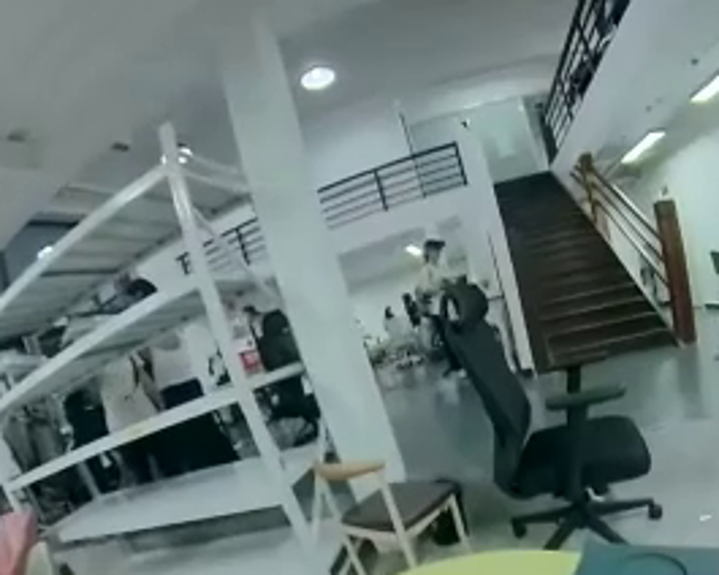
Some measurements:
Query: From the camera, how far is pixel (326, 348)?
Result: Maybe 1.8 m.
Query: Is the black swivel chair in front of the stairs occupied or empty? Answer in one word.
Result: Empty
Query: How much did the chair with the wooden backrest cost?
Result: I can't tell what that chair cost from the photo.
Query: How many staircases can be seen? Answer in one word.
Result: One
